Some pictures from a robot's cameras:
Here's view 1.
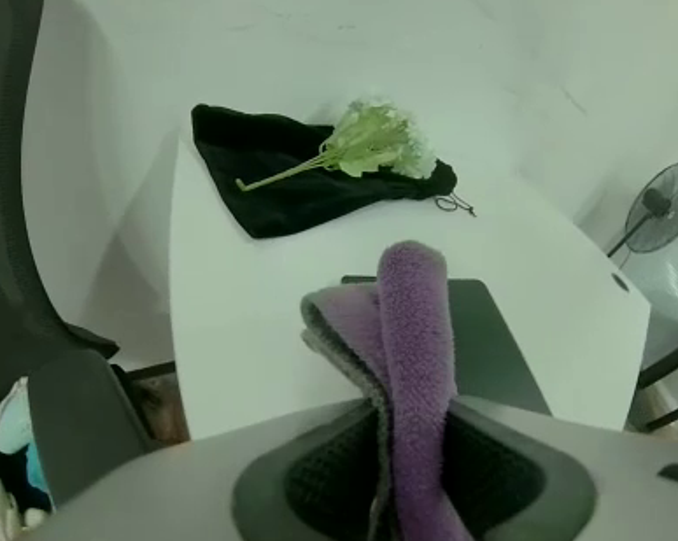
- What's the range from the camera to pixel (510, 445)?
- 5.5 cm
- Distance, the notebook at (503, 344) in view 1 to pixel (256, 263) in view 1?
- 22.2 cm
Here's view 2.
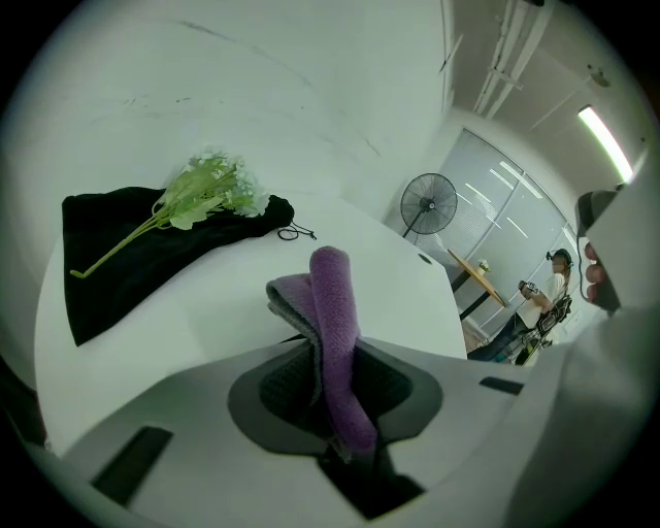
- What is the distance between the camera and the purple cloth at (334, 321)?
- 8.8 cm
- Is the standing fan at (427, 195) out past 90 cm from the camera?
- yes
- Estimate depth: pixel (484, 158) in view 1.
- 64.8 cm
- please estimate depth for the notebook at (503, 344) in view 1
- 19.6 cm
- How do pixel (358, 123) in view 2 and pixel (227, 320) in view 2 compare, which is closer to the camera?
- pixel (227, 320) in view 2
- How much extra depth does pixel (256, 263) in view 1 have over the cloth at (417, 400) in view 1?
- 13.1 cm
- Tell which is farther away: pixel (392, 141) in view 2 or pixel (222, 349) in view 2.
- pixel (392, 141) in view 2
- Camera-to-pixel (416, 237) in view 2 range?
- 219.1 cm
